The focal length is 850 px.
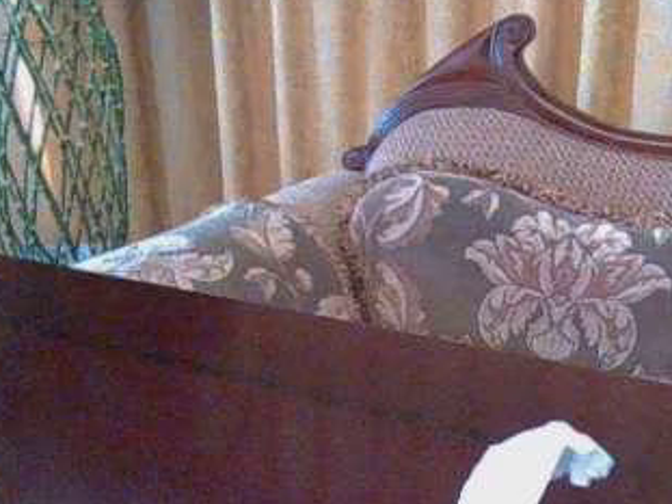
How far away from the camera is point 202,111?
2.579 metres

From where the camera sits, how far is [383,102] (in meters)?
2.295

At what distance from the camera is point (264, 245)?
135.0 centimetres

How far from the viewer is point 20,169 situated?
82.73 inches

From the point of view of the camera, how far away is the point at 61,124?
2.118m

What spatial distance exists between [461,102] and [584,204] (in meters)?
0.340

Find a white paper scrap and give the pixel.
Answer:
[523,476]

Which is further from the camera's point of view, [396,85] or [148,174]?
[148,174]

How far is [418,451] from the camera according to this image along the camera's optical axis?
0.961ft

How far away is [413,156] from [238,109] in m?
1.050

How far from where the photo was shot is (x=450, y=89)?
5.241ft

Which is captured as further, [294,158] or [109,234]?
[294,158]

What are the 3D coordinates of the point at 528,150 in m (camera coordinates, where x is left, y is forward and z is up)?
(-0.340, 1.491, 0.179)

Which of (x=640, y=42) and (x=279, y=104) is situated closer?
(x=640, y=42)

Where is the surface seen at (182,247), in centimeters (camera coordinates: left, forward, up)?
(21.7, 127.9, 0.3)

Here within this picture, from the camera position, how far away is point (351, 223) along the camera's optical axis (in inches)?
57.48

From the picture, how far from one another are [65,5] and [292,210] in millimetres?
784

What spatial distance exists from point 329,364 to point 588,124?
1265 mm
